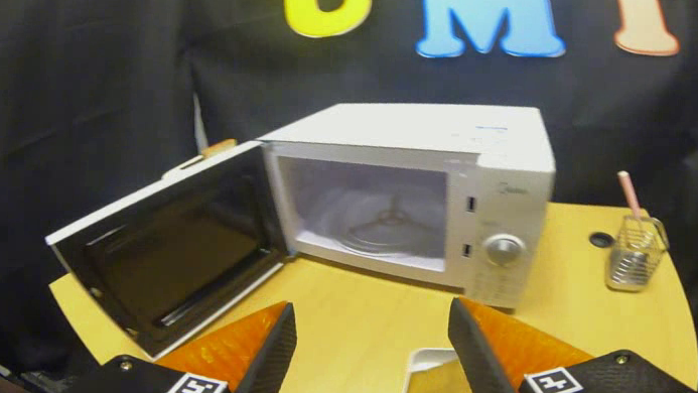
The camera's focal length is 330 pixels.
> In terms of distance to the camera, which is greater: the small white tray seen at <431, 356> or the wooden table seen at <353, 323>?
wooden table
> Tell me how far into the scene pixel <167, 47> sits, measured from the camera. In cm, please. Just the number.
98.4
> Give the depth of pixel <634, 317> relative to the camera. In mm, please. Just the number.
296
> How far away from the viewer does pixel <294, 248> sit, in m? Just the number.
0.584
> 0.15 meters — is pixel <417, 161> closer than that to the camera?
no
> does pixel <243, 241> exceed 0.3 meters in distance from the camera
yes
